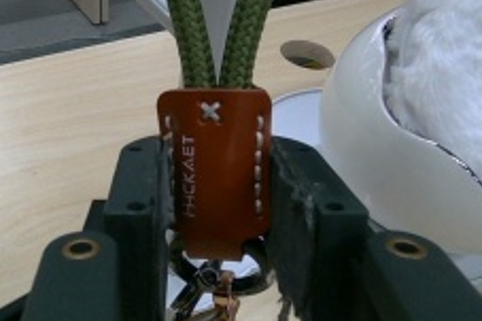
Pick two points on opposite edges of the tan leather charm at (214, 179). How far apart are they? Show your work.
Physical span ≈ 3.5 cm
Opposite edges: (214, 90), (214, 258)
Span in pixels = 258 − 90 = 168 px
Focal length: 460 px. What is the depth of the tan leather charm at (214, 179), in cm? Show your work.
Depth = focal length × physical span / span in pixels = 460 × 3.5 / 168 = 9.6 cm
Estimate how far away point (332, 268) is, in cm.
7.3
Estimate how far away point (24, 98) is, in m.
0.329
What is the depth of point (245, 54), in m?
0.097
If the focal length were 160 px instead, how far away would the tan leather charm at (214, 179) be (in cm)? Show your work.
Depth = focal length × physical span / span in pixels = 160 × 3.5 / 168 = 3.3 cm
